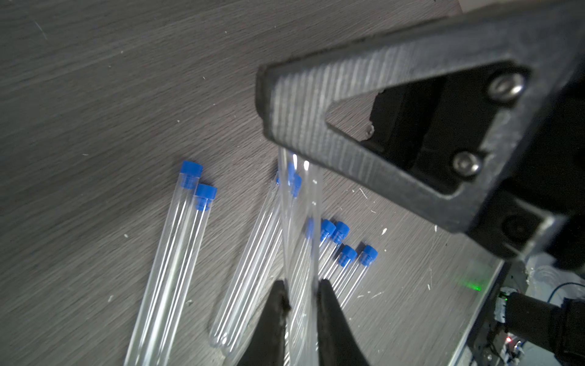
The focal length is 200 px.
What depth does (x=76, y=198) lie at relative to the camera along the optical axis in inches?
5.78

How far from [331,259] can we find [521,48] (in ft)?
0.714

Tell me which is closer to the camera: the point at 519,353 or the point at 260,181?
the point at 260,181

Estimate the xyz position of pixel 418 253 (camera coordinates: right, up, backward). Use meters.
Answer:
(0.176, -0.100, -0.291)

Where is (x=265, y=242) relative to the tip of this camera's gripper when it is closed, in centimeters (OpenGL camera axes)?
(-2.8, -0.8, -10.6)

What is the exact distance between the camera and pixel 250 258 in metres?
0.194

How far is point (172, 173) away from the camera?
0.566 feet

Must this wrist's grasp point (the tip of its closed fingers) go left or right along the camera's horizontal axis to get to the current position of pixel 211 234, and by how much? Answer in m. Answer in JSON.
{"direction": "left", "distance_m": 0.074}

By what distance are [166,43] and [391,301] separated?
36.1cm

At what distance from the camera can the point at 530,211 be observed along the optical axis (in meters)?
0.060

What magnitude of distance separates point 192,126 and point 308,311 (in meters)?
0.168

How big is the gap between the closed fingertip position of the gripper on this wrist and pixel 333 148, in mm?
71

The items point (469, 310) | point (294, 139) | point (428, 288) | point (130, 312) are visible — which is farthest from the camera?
point (469, 310)

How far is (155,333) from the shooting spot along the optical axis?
0.160 m

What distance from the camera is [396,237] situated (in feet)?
0.904

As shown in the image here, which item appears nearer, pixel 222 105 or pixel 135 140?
pixel 135 140

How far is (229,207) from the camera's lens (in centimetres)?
18.9

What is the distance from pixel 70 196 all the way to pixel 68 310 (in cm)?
7.4

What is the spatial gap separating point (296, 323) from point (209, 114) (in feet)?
0.572

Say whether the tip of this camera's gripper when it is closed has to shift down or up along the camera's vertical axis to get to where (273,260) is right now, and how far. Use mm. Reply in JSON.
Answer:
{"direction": "down", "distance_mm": 25}

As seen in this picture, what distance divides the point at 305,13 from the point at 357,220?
0.782 ft

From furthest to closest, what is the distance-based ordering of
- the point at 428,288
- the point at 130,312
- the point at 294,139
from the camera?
the point at 428,288 > the point at 130,312 > the point at 294,139

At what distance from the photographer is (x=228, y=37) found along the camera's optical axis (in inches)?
7.85

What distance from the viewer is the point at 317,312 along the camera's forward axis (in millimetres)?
72

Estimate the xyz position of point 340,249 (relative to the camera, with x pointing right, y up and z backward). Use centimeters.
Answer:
(5.3, -7.6, -23.7)

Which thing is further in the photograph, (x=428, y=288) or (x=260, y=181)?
(x=428, y=288)

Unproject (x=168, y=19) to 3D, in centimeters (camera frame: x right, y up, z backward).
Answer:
(-11.0, 13.0, -17.9)
